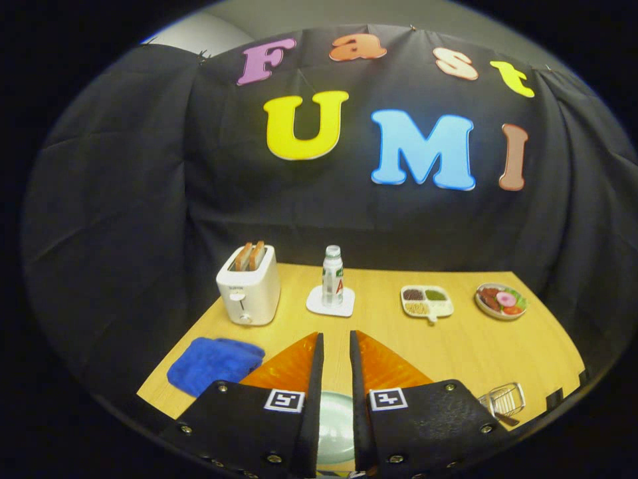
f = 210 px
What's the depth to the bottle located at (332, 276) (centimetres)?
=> approximately 49.5 cm
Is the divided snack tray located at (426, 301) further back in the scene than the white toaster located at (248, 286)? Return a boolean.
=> true
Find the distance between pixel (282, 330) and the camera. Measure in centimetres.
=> approximately 45.7 cm
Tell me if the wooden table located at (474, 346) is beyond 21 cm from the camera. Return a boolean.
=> true
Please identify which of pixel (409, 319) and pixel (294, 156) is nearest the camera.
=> pixel (409, 319)
